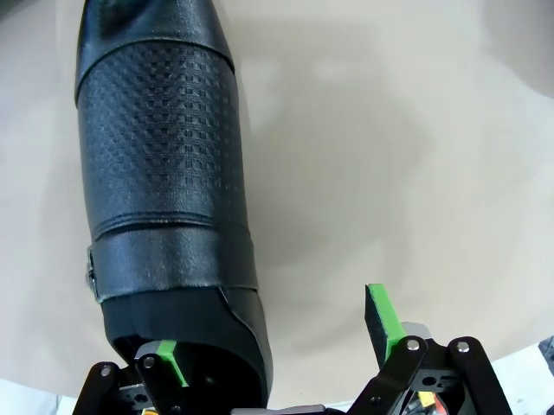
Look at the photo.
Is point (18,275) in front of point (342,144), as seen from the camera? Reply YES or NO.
NO
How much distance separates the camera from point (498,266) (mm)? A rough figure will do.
223mm
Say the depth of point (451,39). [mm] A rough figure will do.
151mm
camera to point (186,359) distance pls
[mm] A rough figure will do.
103mm
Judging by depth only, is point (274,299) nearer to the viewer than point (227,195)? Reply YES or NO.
NO
